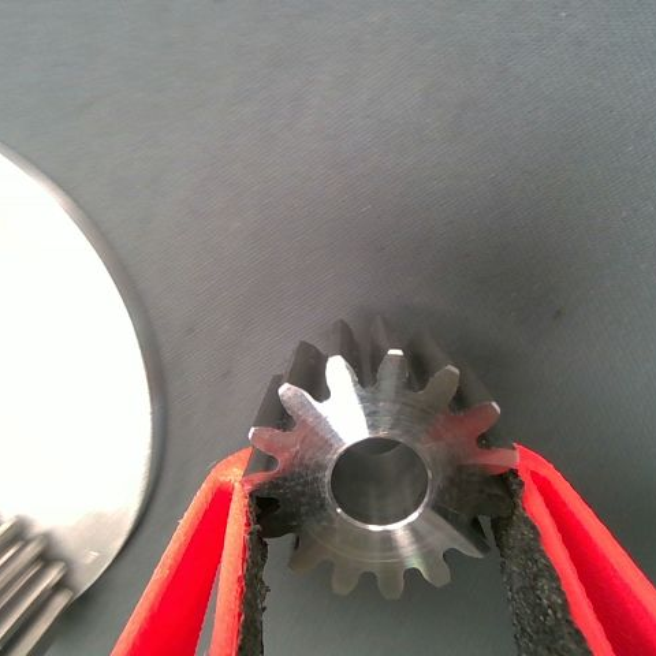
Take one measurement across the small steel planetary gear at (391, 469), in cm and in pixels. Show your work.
Actual size ≈ 3.8 cm
Endpoints: (265, 399), (477, 518)
Size in pixels = √((477 - 265)² + (518 - 399)²) = 243 px
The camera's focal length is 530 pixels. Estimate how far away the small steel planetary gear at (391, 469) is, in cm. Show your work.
Depth = focal length · actual size / size in pixels = 530 · 3.8 / 243 = 8.3 cm
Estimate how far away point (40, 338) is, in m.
0.117
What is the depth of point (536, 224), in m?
0.111
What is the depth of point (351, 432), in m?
0.077
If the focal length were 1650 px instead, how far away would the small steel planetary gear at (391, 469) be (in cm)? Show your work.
Depth = focal length · actual size / size in pixels = 1650 · 3.8 / 243 = 25.8 cm
